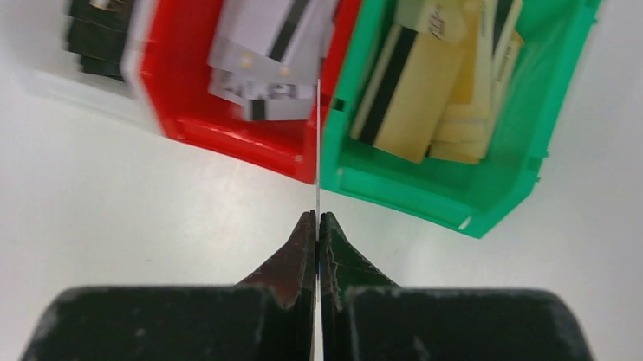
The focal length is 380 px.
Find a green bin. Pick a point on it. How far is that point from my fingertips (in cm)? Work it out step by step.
Where the fingertips would meet: at (318, 219), depth ≈ 15.0 cm
Green bin: at (457, 195), depth ≈ 25.5 cm
Forward = object depth − fingertip depth = 25.5 − 15.0 = 10.5 cm
Right of the fingertips ≈ 9.4 cm
Down from the fingertips ≈ -0.4 cm
Distance = √(forward² + right² + down²) = √(10.5² + 9.4² + (-0.4)²) = 14.1 cm
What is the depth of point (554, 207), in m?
0.28
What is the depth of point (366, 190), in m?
0.26
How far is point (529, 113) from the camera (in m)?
0.22
